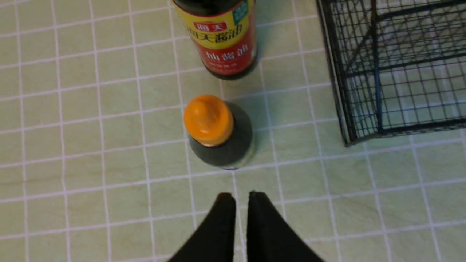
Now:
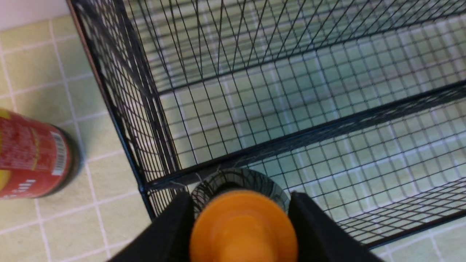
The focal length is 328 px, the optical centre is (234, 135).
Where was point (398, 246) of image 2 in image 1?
out of view
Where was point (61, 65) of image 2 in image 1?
out of view
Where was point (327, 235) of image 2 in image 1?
on the gripper
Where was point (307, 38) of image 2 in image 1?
out of view
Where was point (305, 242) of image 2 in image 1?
on the gripper
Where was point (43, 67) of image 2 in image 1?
out of view
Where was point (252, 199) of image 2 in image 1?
moved
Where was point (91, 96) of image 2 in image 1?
[268, 11]
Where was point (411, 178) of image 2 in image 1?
out of view
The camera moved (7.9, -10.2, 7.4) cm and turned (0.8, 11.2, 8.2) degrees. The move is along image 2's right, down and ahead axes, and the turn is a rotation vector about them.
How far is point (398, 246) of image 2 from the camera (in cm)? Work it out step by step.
Same point in image 1: out of view, so can't triangulate
Depth ≈ 30.9 cm
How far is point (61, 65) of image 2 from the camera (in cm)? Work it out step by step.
Same point in image 1: out of view, so can't triangulate
Depth ≈ 31.5 cm
